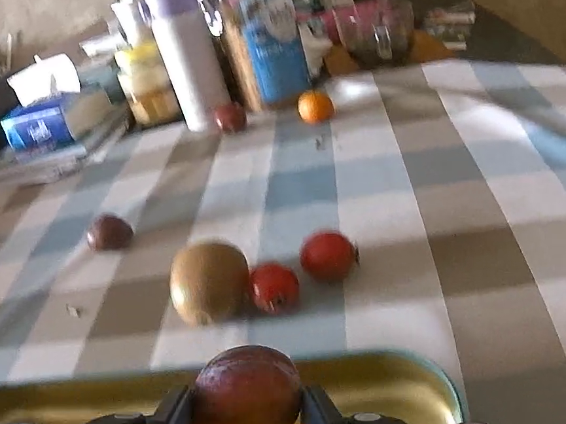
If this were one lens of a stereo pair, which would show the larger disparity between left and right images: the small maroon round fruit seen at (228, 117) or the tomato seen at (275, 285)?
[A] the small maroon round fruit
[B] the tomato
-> [B] the tomato
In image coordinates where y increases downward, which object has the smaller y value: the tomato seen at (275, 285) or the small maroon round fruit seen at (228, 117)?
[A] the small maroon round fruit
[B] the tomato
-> [A] the small maroon round fruit
